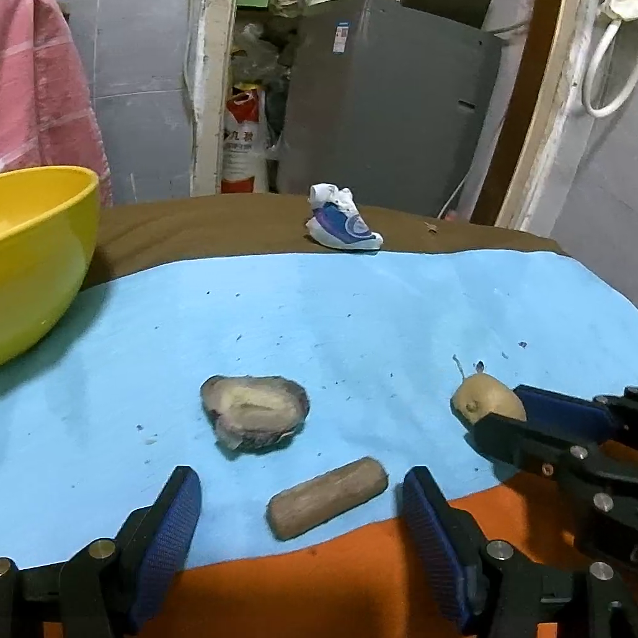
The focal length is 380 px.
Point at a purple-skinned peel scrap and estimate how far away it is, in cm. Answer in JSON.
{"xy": [253, 413], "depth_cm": 12.6}
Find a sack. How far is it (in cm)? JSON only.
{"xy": [243, 142], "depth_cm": 126.2}
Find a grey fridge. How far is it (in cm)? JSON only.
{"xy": [389, 112], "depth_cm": 83.9}
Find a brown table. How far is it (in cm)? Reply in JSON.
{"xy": [203, 223], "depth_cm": 21.9}
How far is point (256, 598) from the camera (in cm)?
9.2
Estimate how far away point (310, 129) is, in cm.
101.3
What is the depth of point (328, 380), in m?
0.154
